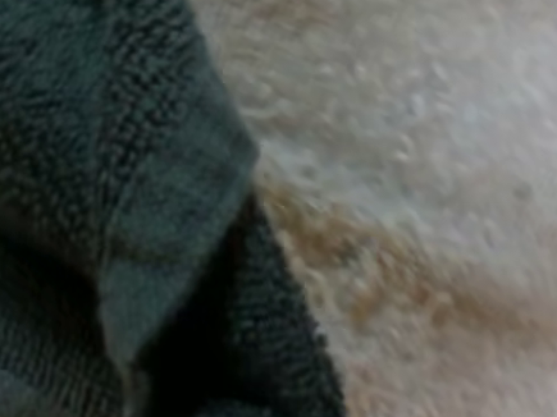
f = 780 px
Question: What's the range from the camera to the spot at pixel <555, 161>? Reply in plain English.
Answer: The spot at pixel <555, 161> sits 226 millimetres from the camera.

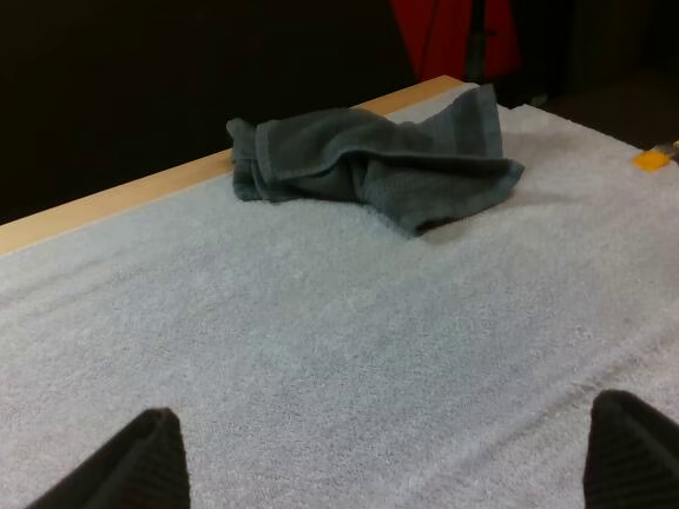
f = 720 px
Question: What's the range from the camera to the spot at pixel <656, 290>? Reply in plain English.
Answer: The spot at pixel <656, 290> sits 575 millimetres from the camera.

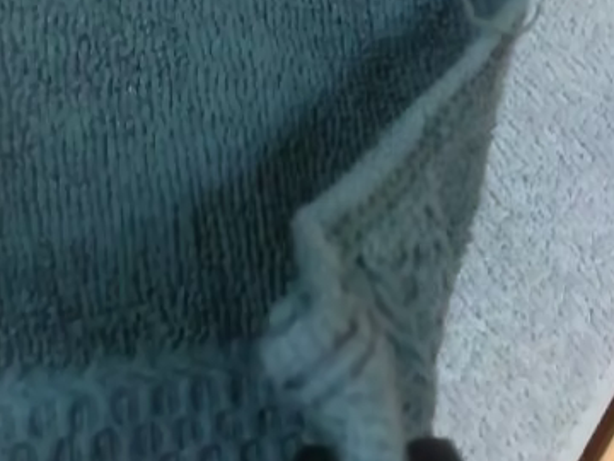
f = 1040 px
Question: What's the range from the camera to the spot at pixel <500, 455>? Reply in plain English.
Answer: The spot at pixel <500, 455> sits 224 millimetres from the camera.

